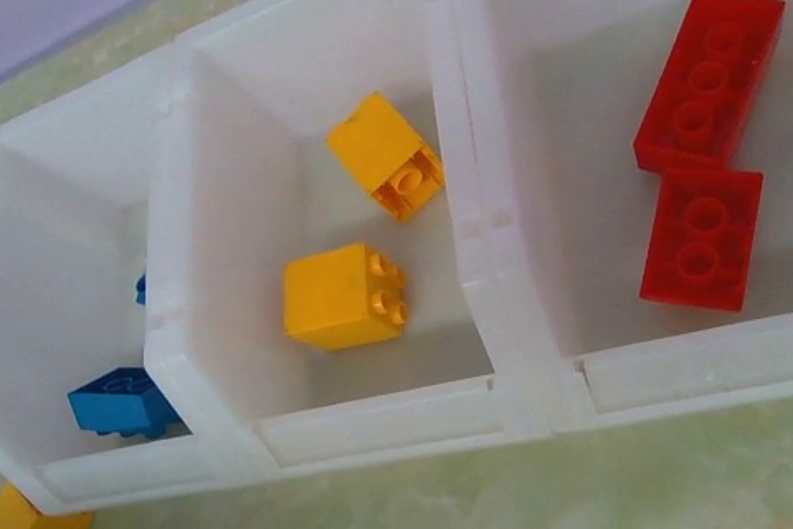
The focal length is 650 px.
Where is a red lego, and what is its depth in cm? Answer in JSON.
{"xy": [714, 73], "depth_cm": 22.6}
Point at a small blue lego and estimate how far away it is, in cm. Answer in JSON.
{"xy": [123, 402], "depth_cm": 28.5}
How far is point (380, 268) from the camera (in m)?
0.256
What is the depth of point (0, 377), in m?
0.280
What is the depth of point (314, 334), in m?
0.260
